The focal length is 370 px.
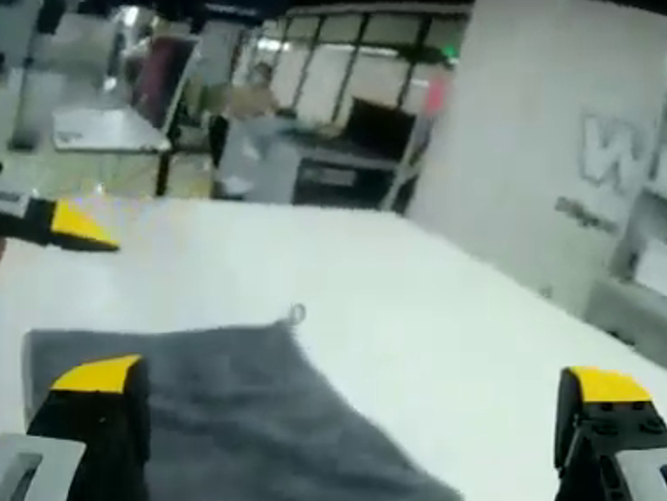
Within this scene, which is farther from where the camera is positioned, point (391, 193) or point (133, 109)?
point (391, 193)

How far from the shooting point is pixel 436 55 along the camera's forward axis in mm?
3555

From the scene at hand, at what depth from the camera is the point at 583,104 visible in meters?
2.072

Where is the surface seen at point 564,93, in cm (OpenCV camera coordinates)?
(170.7, -109.4, 216.4)

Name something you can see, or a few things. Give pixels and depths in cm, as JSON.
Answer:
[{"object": "towel", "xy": [233, 438], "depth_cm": 30.8}]

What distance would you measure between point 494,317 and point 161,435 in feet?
2.198

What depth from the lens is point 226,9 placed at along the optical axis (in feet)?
2.066

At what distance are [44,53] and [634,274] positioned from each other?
5652 mm

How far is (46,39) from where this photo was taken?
2740 mm

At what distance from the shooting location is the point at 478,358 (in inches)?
22.60

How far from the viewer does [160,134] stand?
715mm

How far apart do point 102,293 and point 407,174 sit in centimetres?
277.0

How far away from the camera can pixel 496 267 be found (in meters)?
2.666

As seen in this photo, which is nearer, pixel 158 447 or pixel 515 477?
pixel 158 447

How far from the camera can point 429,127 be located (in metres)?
2.822

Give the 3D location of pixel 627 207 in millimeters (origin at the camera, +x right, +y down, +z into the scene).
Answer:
(1981, -212, 1924)

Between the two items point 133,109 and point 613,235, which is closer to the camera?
point 133,109

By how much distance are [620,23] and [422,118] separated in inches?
72.60
